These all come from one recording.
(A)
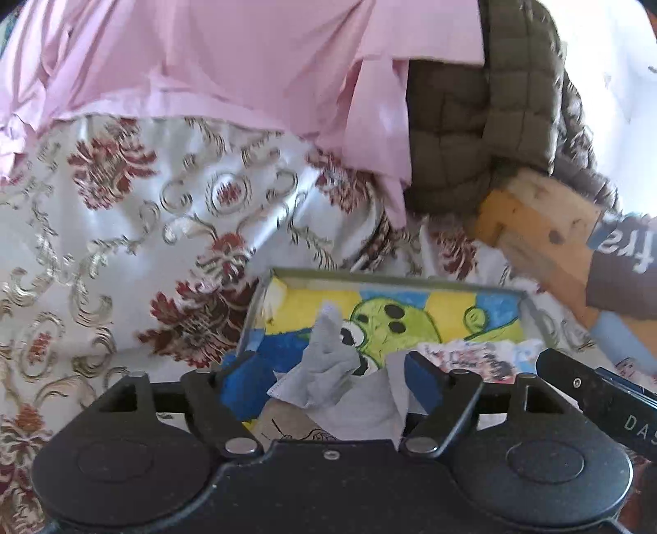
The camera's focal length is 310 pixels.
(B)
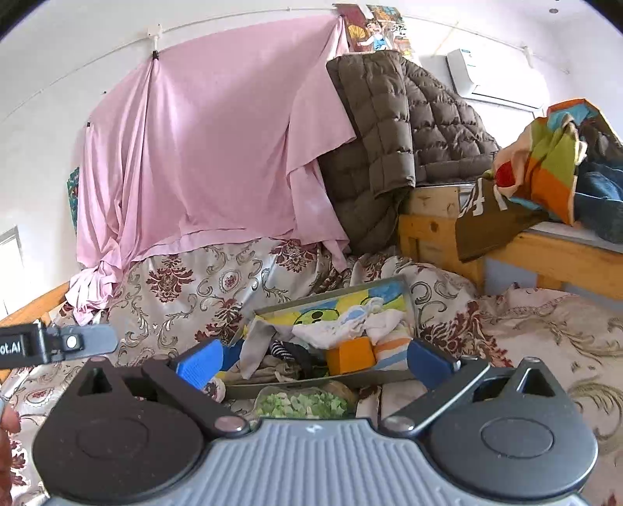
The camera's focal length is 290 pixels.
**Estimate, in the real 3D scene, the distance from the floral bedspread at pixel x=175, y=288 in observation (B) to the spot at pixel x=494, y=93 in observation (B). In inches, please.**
71.4 inches.

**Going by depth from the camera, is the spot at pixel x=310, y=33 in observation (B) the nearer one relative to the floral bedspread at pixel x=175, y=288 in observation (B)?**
No.

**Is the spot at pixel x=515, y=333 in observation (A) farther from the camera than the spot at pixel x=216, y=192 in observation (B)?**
No.

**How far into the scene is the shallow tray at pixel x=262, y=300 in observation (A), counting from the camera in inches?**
13.3 inches.

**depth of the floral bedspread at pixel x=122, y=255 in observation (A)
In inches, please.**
11.6 inches.

